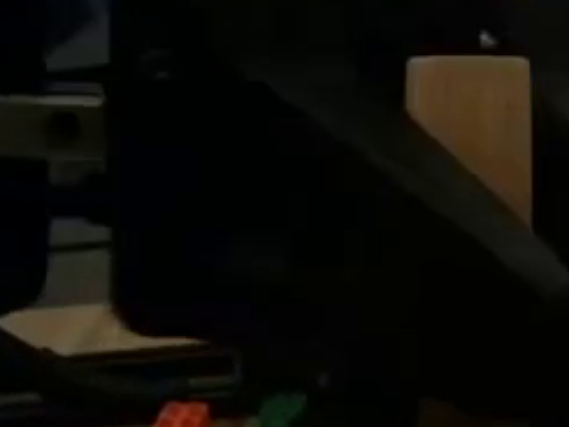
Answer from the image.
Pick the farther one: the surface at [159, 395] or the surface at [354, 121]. surface at [159, 395]
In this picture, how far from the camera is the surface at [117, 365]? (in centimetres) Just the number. 62.2
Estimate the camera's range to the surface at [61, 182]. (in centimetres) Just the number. 13.6
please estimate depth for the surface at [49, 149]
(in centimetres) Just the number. 12.3
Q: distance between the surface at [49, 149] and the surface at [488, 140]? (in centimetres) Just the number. 6.9
